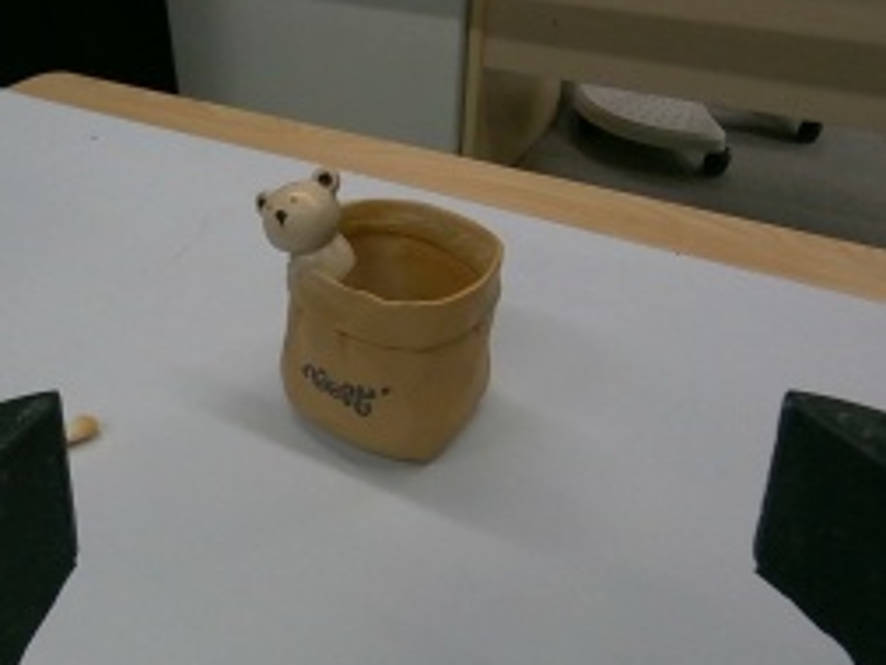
How wide do my fingers need to spread to hold the cup (m)? Just the number. Answer: 0.074
What is the depth value of the cup (m)? Just the number. Answer: 0.256
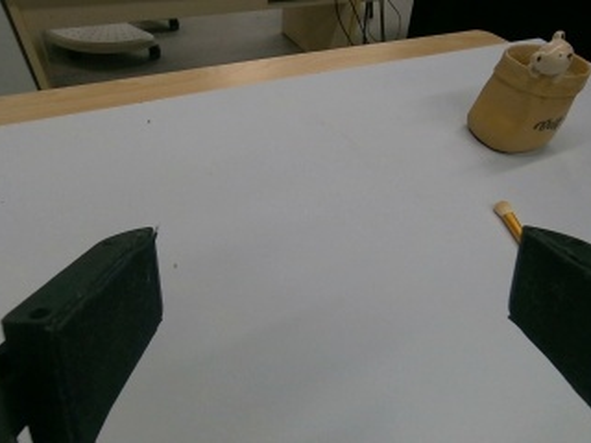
What is the depth value of the cup (m)? Just the number. Answer: 0.346
